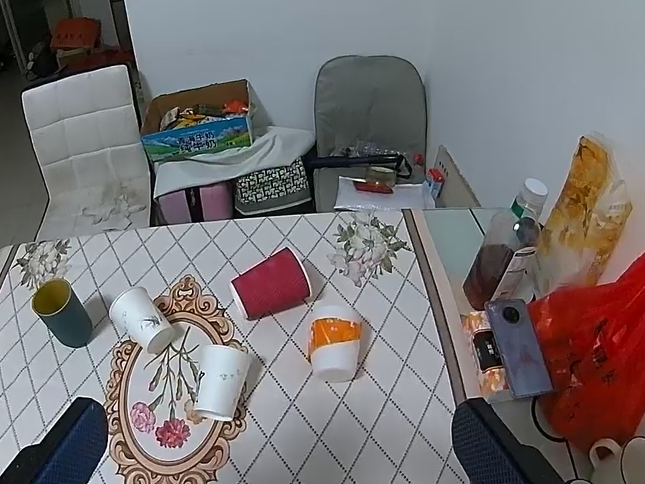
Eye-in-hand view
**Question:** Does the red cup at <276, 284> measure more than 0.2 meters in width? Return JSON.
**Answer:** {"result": false}

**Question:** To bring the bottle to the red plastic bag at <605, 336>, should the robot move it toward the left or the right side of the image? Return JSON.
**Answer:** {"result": "right"}

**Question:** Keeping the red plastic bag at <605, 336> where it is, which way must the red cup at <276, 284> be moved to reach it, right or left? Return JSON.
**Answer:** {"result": "right"}

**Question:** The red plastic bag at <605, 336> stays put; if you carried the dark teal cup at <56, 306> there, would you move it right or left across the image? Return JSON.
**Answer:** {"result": "right"}

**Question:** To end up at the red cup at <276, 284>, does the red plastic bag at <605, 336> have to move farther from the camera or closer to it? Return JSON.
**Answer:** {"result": "farther"}

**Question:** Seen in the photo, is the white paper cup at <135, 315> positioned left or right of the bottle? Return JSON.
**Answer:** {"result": "left"}

